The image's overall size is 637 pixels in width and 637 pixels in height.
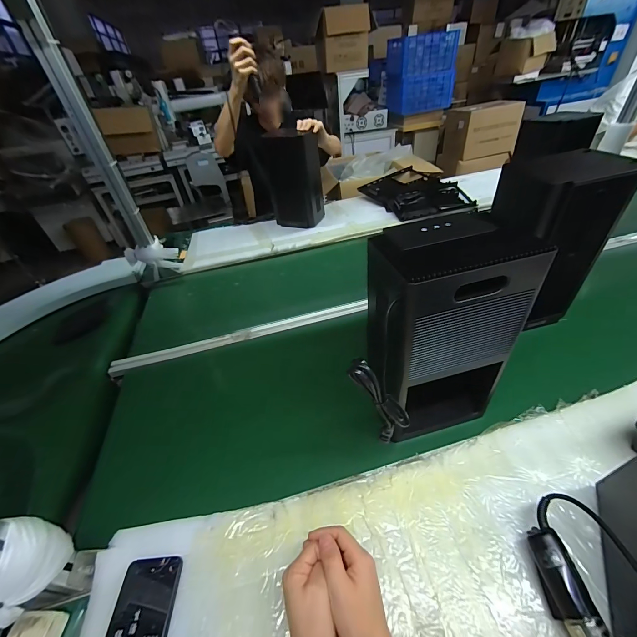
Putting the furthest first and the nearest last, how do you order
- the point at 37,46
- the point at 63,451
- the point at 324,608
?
the point at 37,46
the point at 63,451
the point at 324,608

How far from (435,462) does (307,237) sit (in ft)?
3.039

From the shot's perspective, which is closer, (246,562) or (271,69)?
(246,562)

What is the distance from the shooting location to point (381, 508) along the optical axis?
17.64 inches

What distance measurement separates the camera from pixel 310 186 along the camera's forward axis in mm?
1183

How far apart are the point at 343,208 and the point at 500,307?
117.8 cm

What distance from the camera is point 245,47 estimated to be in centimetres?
99.8

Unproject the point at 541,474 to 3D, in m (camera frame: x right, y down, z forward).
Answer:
(0.352, 0.246, 0.465)

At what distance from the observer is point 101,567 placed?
0.421m

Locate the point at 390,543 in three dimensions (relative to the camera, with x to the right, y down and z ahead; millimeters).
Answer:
(102, 318, 418)

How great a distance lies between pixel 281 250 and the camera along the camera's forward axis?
113.1 centimetres

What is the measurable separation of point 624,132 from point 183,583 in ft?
6.709

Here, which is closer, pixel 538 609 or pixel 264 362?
pixel 538 609

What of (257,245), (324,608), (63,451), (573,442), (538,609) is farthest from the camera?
(257,245)

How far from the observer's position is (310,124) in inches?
43.42

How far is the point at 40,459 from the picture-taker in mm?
566

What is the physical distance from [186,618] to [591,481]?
1.987 ft

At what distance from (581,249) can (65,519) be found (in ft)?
3.584

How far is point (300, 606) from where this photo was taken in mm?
318

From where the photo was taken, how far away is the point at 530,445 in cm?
50.0

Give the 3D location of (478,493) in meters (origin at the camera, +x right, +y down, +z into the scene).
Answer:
(0.244, 0.268, 0.450)

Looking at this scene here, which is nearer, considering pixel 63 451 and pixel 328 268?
pixel 63 451

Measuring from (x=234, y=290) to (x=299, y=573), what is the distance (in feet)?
2.737
